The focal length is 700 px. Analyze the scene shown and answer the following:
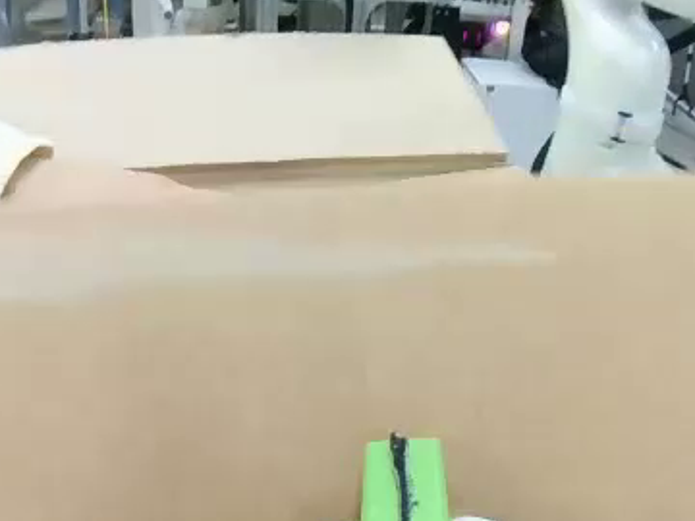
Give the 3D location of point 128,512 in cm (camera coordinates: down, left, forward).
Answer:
(5.7, 4.9, 14.6)

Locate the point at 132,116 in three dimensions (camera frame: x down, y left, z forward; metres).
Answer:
(-0.077, 0.114, 0.354)

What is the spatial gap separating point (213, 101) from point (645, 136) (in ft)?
1.641

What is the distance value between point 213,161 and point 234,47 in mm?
113

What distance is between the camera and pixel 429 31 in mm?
2093

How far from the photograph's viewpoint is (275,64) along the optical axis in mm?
406

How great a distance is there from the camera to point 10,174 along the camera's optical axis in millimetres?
271

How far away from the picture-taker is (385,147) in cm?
36.4

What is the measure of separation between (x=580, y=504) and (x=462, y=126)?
0.848 feet

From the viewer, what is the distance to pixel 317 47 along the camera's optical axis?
1.395 feet

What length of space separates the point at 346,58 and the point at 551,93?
1.674 metres

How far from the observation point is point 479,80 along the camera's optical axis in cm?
195.8

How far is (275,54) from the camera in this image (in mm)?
413

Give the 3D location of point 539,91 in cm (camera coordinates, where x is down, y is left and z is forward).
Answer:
(-49.0, -55.6, 193.7)

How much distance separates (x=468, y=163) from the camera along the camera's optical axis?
376mm

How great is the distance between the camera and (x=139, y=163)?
33.0 cm

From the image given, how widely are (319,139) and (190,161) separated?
0.226ft
